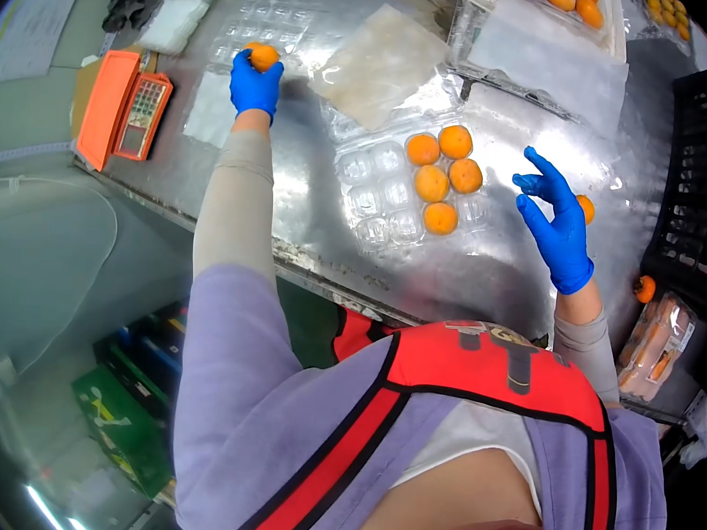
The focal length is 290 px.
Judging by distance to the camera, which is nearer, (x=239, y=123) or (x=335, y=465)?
(x=335, y=465)

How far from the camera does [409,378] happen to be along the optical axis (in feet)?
0.712

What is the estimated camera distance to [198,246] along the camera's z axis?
0.281m

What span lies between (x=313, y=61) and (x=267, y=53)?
0.087 m

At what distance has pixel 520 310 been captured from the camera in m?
0.439

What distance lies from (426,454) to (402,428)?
0.087 ft

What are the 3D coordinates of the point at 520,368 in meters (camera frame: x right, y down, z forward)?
(0.150, 0.093, 0.216)

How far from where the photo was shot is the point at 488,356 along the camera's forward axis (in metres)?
0.233

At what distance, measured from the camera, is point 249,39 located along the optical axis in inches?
15.93

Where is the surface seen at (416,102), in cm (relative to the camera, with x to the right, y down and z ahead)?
(9.6, -25.3, 39.0)

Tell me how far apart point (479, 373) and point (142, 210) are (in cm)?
121.7

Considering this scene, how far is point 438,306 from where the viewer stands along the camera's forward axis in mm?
475

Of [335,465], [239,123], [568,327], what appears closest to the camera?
[335,465]

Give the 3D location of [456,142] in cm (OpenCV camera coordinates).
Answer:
(14.5, -17.4, 36.7)

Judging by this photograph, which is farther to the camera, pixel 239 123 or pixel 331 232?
pixel 331 232

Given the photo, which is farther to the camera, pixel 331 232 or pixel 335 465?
pixel 331 232

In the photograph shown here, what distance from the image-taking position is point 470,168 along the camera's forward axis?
1.245ft

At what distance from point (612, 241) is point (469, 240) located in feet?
0.939

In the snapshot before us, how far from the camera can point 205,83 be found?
1.530ft

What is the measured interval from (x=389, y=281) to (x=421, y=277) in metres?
0.054

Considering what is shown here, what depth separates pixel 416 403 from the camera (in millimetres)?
197

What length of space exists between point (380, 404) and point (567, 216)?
0.270 metres

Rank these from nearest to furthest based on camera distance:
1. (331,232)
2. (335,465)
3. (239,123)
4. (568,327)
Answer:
(335,465)
(568,327)
(239,123)
(331,232)
